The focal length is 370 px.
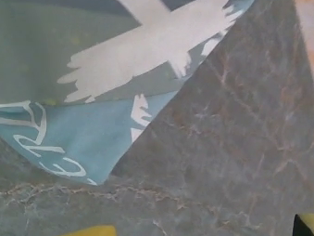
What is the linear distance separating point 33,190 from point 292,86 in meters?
0.235

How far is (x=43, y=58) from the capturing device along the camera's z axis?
0.129m

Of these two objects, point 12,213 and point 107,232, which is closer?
point 107,232

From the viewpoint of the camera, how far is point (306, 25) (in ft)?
1.056

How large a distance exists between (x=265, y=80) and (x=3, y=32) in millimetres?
215

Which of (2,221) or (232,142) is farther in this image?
(232,142)

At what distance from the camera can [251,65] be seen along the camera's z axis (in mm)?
270

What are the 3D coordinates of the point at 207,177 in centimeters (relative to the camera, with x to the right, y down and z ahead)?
(3.7, 4.4, 26.8)

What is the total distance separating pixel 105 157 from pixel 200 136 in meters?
0.114

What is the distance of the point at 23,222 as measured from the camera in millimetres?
182

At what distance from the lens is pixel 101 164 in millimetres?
149

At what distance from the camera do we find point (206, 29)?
17.6cm

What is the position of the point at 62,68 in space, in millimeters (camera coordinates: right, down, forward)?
(-33, -18, 132)

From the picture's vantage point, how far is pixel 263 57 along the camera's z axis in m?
0.278

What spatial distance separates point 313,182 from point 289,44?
0.184 m

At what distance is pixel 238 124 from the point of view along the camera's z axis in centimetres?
27.8

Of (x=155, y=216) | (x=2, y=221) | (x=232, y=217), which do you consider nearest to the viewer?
(x=2, y=221)

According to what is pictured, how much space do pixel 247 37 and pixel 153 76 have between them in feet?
0.427

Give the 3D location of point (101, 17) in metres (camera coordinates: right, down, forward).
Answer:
(-0.021, -0.038, 0.139)

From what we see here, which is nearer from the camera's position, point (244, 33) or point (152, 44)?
point (152, 44)

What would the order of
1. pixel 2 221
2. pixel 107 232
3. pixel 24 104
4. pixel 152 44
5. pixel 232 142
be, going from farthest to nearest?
1. pixel 232 142
2. pixel 2 221
3. pixel 152 44
4. pixel 24 104
5. pixel 107 232

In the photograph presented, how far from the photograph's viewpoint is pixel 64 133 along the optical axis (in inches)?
5.43

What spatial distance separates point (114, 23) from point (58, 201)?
0.320 feet
